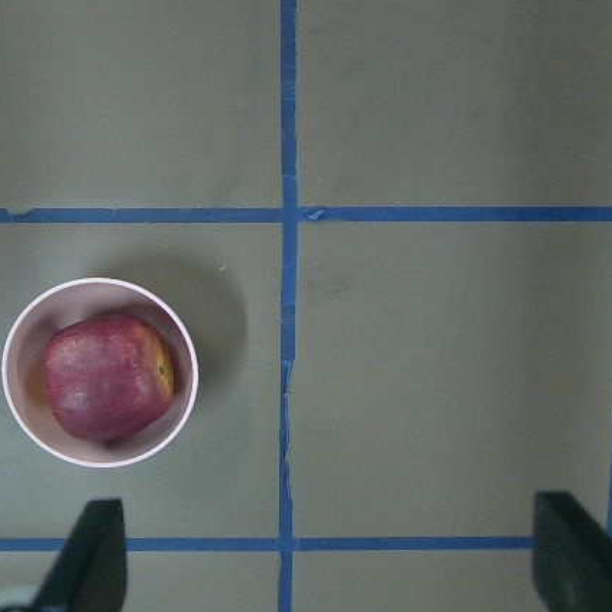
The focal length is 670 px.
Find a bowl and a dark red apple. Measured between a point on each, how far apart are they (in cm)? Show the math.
Bowl: at (71, 303), depth ≈ 43.0 cm
Dark red apple: at (106, 362), depth ≈ 40.0 cm
Offset across the image ≈ 4.5 cm
Depth offset = 43.0 - 40.0 = 3.0 cm
Distance = √(offset across the image² + depth offset²) = √(4.5² + 3.0²) = 5.4 cm
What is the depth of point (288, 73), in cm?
43.6
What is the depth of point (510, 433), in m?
0.470
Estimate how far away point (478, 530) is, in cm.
48.0
